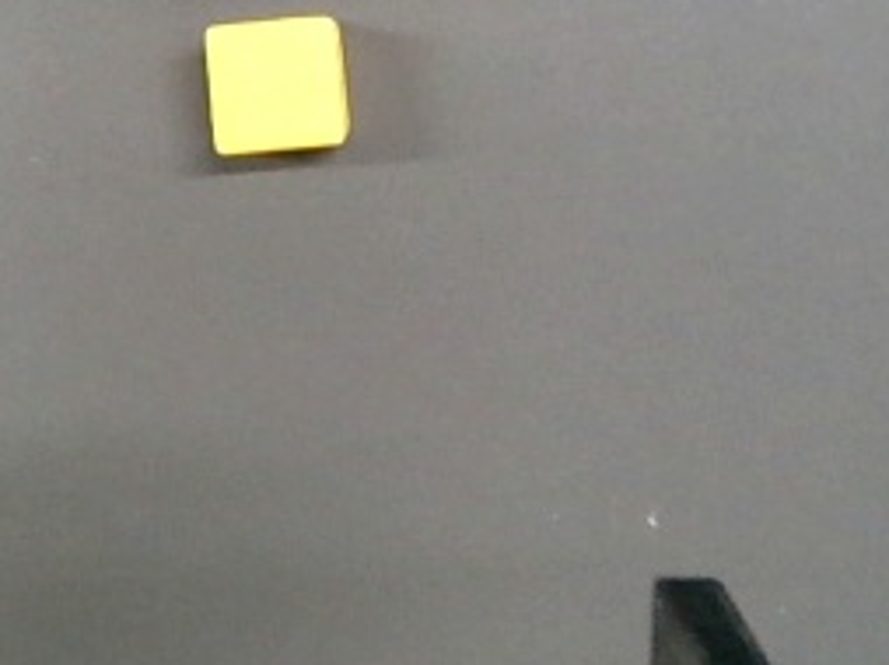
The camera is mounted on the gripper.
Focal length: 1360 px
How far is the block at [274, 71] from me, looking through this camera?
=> Somewhere near 20.4 inches.
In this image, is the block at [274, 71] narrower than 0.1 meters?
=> Yep.
